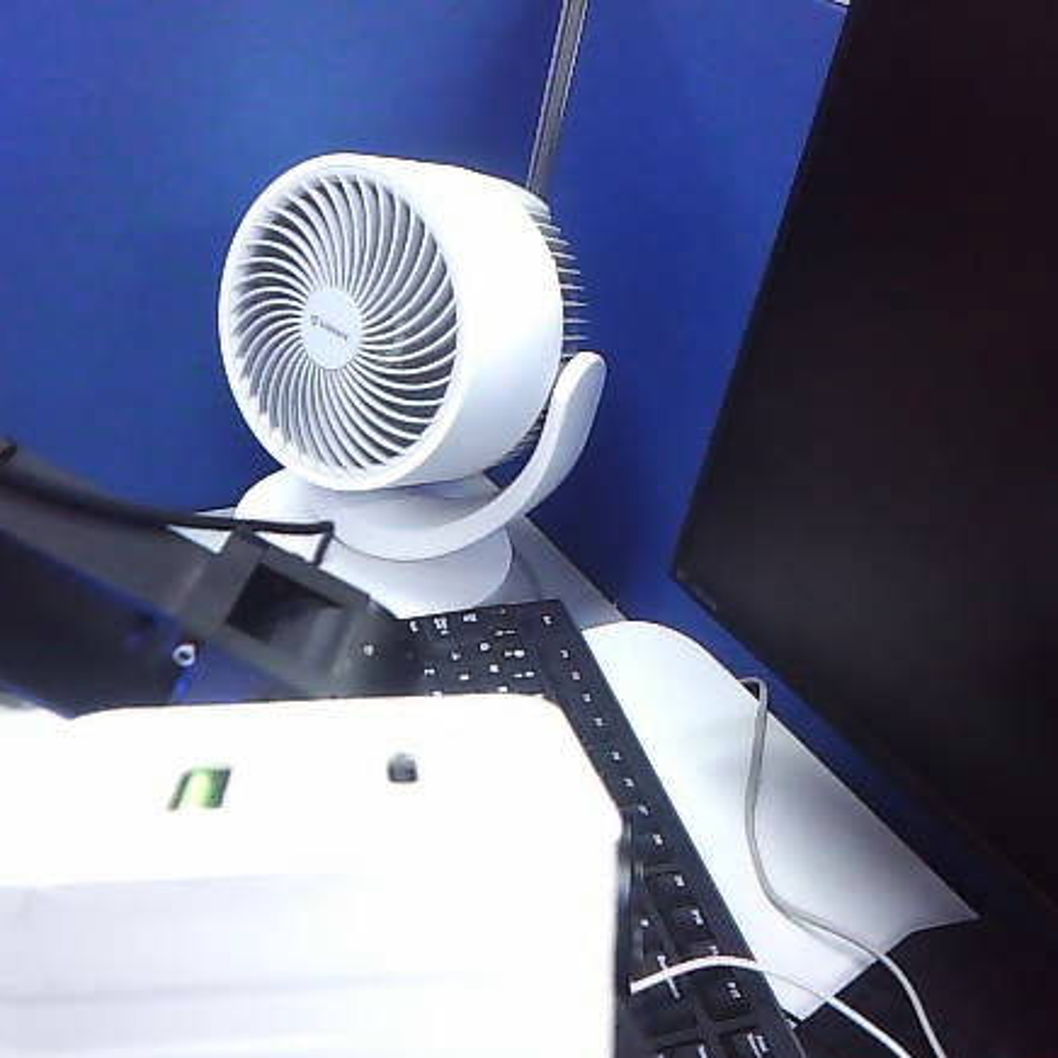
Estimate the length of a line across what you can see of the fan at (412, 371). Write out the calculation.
Real size ≈ 25.4 cm
Edge pixels: (227, 259), (572, 468)
Size in the image = sqrt((572 - 227)^2 + (468 - 259)^2) = 403 px
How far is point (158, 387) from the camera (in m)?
0.802
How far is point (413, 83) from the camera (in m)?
0.766
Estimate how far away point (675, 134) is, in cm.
71.8
